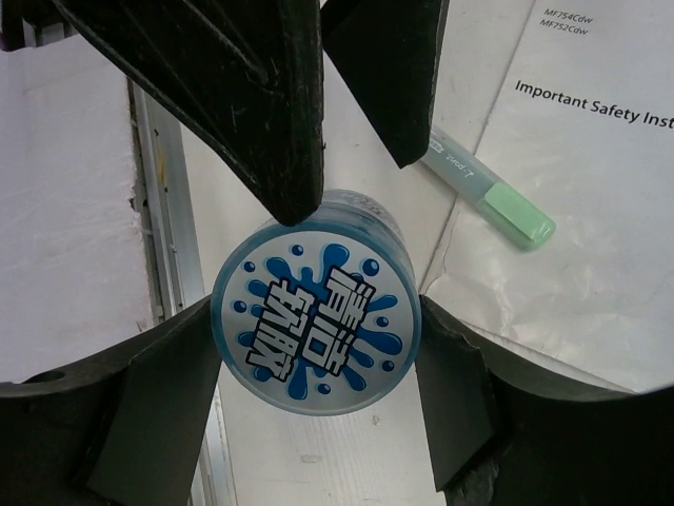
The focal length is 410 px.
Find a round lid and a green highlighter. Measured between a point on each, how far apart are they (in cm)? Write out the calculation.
Round lid: pixel (317, 315), depth ≈ 12.1 cm
Green highlighter: pixel (495, 199), depth ≈ 25.3 cm
Gap across the image ≈ 11.6 cm
Depth gap = 25.3 - 12.1 = 13.2 cm
Straight-line distance = √(gap across the image² + depth gap²) = √(11.6² + 13.2²) = 17.6 cm
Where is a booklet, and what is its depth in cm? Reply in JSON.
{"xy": [579, 136], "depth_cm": 26.3}
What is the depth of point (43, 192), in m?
0.344
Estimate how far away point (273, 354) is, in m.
0.126
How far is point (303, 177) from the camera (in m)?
0.101
